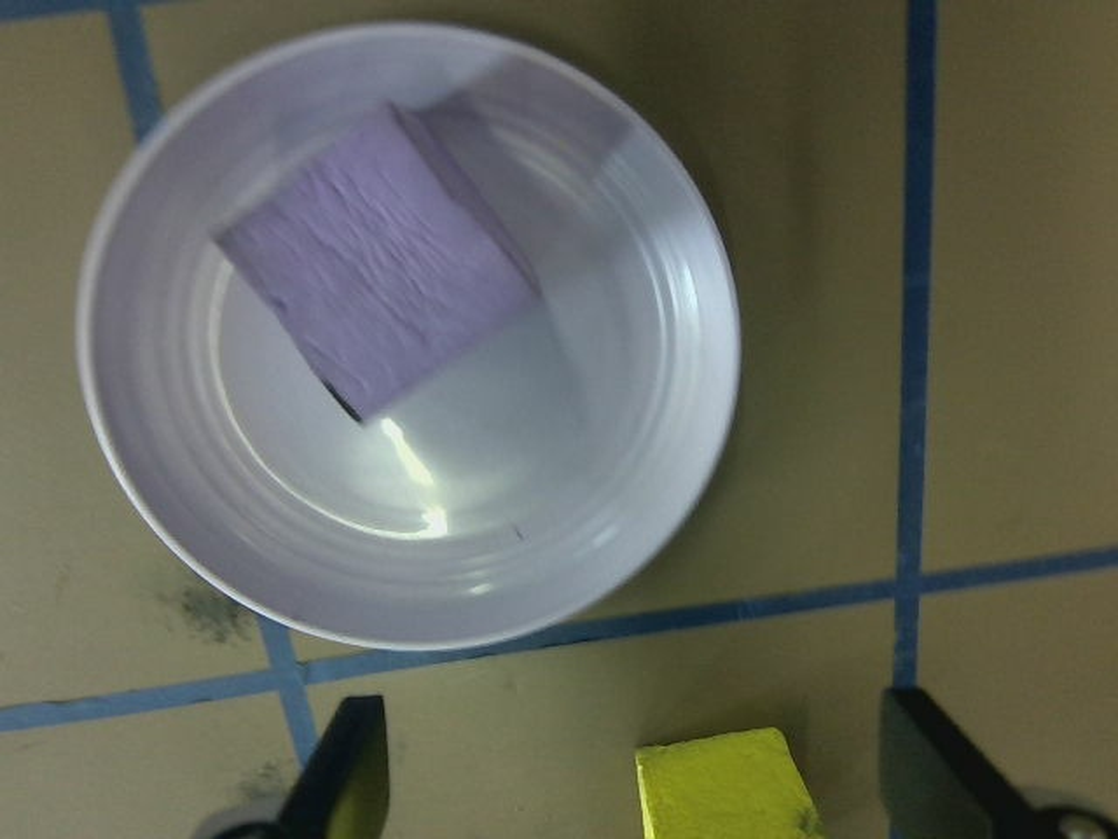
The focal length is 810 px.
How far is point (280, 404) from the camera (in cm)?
27.1
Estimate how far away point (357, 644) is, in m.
0.276
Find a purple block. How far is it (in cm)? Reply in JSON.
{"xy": [381, 257], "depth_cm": 20.0}
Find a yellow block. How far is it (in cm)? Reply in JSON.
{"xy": [727, 785], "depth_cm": 30.7}
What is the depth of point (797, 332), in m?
0.281
